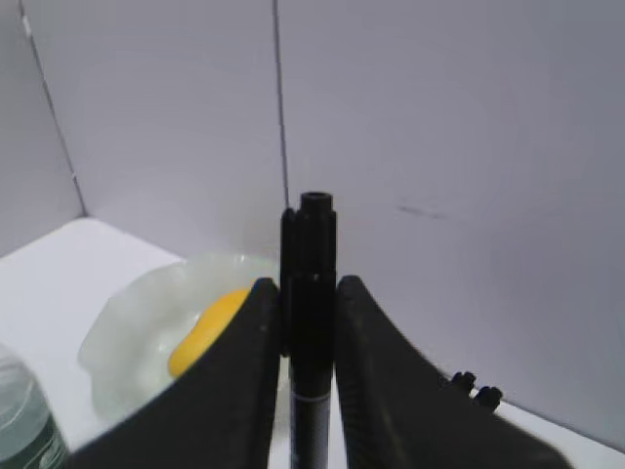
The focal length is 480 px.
1. how about the surface at (111, 291), is it farther than 1000 mm from the camera
Answer yes or no.
no
2. Work out how far the surface at (110, 266) is from the camera's viewpoint.
646 mm
3. What margin of depth does the surface at (25, 214) have over the surface at (442, 104)?
357 mm
4. Find the distance between the surface at (384, 125) and the camera.
385 mm
5. What depth does the camera see the surface at (553, 256) at?
353 mm
6. Measure how far the surface at (553, 256) and the surface at (442, 104) are from each other.
137 mm
